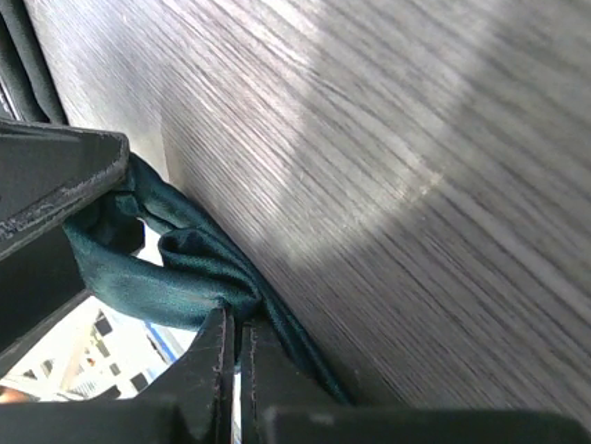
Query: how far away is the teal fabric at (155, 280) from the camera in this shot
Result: Close to 14.7 centimeters.
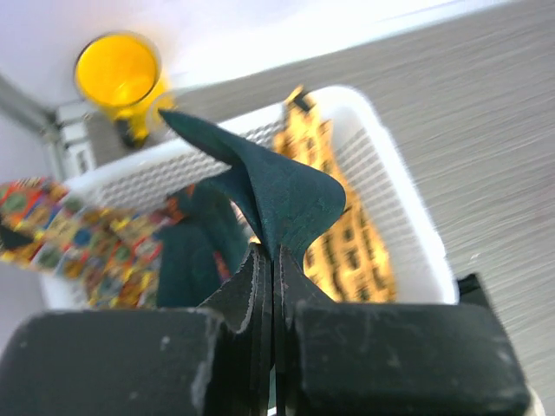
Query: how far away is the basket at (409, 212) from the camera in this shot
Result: Close to 34.2 centimeters.
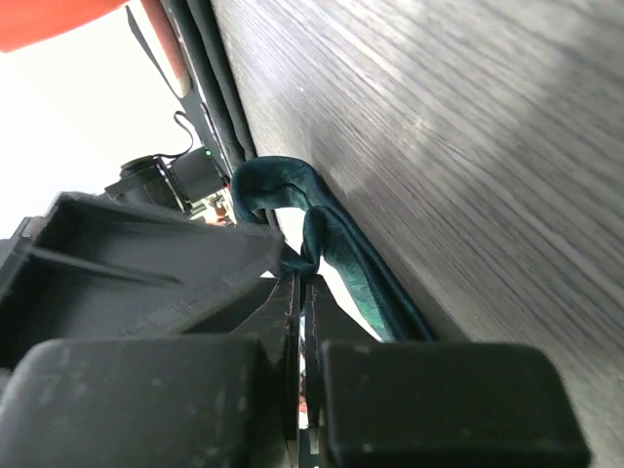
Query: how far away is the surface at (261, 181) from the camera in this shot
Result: Close to 17.2 centimeters.
